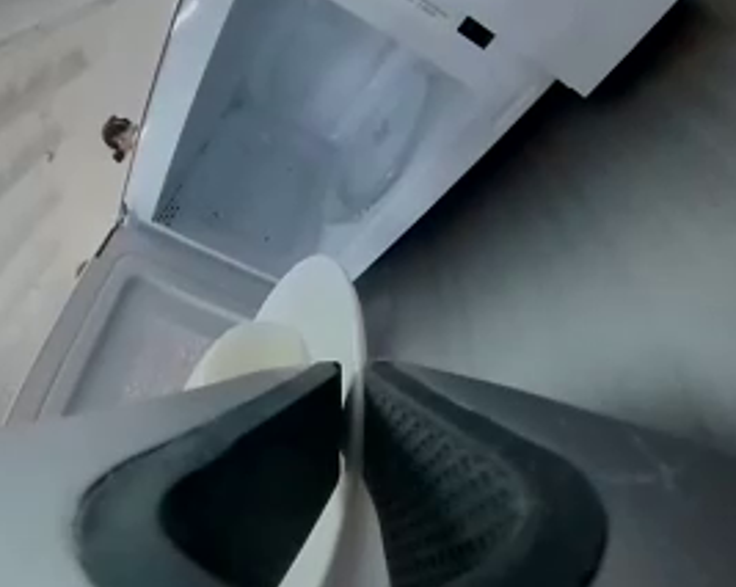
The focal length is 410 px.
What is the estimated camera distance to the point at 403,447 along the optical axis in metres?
0.103

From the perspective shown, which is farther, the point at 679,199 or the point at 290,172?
the point at 290,172

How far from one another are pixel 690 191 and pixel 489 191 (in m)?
0.155

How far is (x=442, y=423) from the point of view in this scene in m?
0.087

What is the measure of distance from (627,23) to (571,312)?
0.159m

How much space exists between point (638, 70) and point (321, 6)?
0.384m

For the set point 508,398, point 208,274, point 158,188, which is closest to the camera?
point 508,398

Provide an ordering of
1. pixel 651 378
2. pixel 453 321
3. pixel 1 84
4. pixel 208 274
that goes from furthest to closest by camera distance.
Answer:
pixel 1 84, pixel 208 274, pixel 453 321, pixel 651 378

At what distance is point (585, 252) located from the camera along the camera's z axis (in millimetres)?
210

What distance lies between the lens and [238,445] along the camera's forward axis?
77mm

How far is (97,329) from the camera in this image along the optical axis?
33.4 cm

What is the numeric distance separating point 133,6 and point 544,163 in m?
5.302

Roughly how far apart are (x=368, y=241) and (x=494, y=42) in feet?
0.696

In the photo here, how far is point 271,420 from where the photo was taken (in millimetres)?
87

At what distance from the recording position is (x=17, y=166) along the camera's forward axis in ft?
12.616

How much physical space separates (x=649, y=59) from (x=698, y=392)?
18.6 centimetres

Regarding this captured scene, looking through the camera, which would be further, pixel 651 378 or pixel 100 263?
pixel 100 263

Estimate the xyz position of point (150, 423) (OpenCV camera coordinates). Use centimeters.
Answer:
(-4.0, 2.6, 7.6)

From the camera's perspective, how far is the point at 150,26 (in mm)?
3711

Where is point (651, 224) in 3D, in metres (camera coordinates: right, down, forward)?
(0.136, -0.025, 0.177)

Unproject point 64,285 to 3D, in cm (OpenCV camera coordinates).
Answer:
(-403.1, 11.8, 491.6)

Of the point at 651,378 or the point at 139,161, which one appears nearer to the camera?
the point at 651,378

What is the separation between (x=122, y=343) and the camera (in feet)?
1.152
